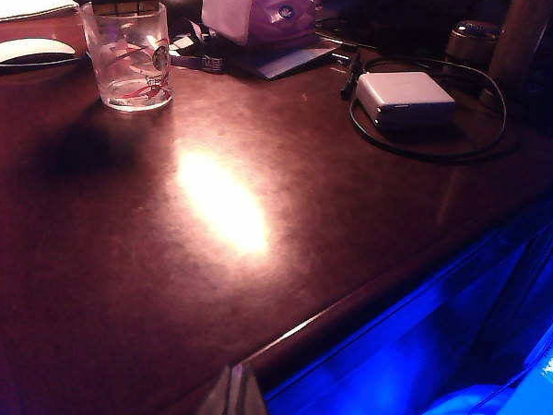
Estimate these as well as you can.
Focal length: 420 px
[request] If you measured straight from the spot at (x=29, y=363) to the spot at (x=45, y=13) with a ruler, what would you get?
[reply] 674 mm
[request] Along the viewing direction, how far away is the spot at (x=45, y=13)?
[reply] 685 mm
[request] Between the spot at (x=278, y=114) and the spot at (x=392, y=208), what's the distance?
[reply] 179 mm
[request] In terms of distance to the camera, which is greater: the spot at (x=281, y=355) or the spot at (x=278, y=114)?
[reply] the spot at (x=278, y=114)
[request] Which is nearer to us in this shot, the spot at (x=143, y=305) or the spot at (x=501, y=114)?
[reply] the spot at (x=143, y=305)
